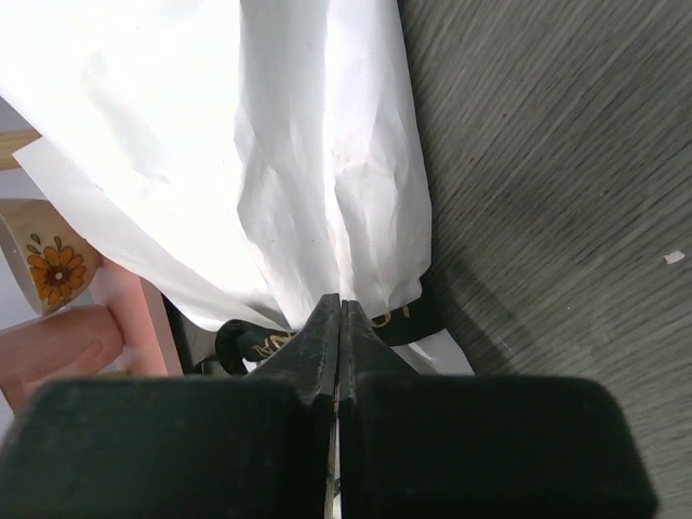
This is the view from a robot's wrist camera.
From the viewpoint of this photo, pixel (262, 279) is 17.6 cm away.
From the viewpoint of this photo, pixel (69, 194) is 22.5 cm away.
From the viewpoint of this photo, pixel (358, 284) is 16.1 cm away.
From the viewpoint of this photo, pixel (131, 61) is 14.9 cm away.
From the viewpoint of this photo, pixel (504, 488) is 2.9 cm away.
